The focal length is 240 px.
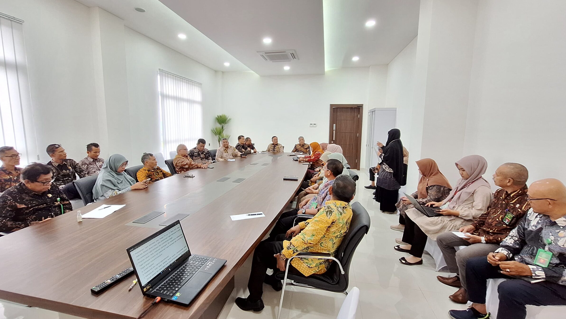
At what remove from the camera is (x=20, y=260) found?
4.23 ft

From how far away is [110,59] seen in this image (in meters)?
4.45

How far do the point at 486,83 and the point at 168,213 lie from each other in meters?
3.82

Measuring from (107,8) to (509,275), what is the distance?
6363 mm

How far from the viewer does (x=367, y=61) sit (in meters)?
7.12

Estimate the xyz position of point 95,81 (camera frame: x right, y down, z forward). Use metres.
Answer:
(-3.50, -1.45, 4.37)

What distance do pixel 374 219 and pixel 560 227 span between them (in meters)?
2.54

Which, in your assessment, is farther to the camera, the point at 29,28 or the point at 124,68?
the point at 124,68

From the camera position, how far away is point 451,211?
238cm

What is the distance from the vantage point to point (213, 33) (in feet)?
14.7

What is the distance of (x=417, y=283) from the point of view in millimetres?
2330

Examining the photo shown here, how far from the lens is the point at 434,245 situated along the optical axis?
2666 millimetres

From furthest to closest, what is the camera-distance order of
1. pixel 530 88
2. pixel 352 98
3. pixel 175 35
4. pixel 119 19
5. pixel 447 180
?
pixel 352 98 → pixel 175 35 → pixel 119 19 → pixel 447 180 → pixel 530 88

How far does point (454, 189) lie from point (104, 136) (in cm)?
563

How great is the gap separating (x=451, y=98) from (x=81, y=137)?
19.6 ft

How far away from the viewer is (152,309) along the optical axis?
3.11 ft

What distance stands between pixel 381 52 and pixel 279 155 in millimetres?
3780

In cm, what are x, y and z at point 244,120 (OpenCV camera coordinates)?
(-145, -144, 878)

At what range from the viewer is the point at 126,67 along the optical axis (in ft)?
16.2

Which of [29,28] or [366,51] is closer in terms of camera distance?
[29,28]

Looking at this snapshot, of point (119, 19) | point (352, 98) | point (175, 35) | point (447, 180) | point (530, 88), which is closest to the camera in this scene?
point (530, 88)

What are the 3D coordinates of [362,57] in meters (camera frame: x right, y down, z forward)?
(2.23, -2.88, 6.70)
